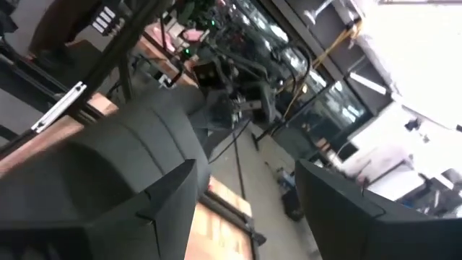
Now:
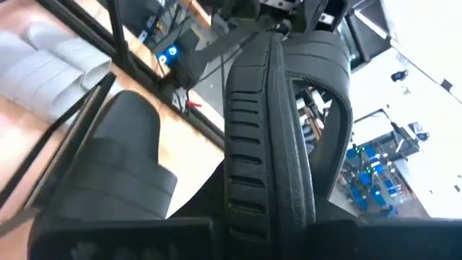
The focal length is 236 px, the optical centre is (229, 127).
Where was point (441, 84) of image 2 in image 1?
[456, 129]
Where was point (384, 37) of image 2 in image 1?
[383, 92]
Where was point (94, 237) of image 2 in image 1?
on the gripper
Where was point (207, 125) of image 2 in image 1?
[221, 204]
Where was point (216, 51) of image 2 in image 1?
[220, 137]
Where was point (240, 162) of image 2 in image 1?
moved
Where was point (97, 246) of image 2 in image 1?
on the gripper
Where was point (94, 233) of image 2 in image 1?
on the gripper
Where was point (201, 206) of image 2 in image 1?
on the gripper
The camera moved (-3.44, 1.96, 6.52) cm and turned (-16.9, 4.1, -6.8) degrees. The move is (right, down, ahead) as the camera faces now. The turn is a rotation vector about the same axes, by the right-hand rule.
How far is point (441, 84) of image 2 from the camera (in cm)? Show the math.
In image 1: (456, 129)
Lens distortion: small
With the camera's turn undone = (456, 129) rotated by (16.9, -4.1, 6.8) degrees = (433, 85)
Shift in x = 433 − 441 = -8 px, too small to triangulate
Estimated depth ≈ 279.2 cm
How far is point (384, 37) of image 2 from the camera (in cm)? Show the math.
In image 1: (383, 92)
Lens distortion: small
With the camera's turn undone = (383, 92) rotated by (16.9, -4.1, 6.8) degrees = (378, 38)
Shift in x = 378 − 384 = -6 px, too small to triangulate
Estimated depth ≈ 362.4 cm
